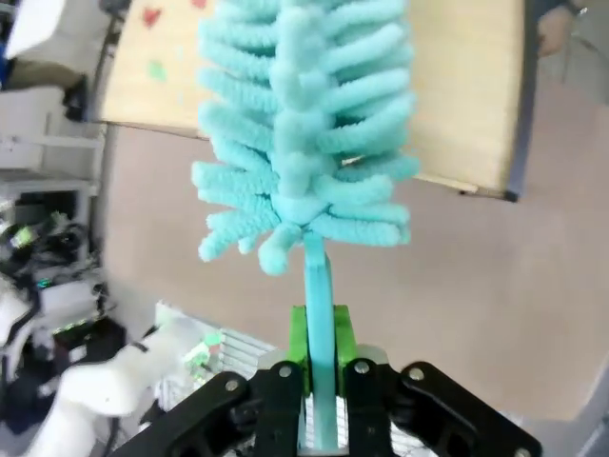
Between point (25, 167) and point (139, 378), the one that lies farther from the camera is point (25, 167).
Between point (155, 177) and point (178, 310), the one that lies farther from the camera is point (178, 310).
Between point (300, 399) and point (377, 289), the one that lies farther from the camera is point (377, 289).
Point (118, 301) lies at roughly 209.5 cm from the camera.
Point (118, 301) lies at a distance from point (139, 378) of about 171.5 cm.
